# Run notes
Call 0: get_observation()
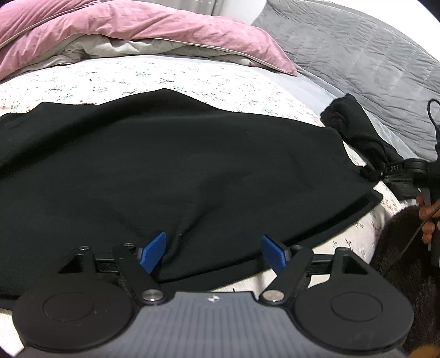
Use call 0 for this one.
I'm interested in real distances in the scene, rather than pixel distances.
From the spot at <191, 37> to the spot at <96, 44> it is 13 inches.
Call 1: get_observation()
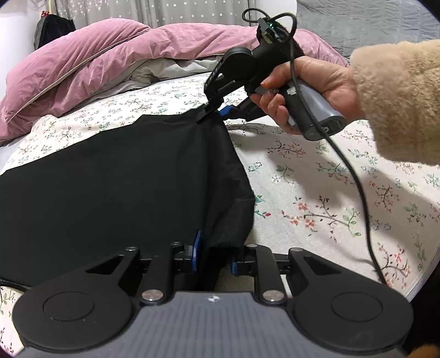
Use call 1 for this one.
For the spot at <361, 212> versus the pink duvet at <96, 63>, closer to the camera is the spot at <361, 212>.
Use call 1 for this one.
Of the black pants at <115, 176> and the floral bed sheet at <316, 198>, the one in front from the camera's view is the floral bed sheet.
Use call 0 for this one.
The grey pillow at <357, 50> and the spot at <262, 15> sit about 38 inches from each other.
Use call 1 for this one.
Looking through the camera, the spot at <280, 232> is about 7 inches away.
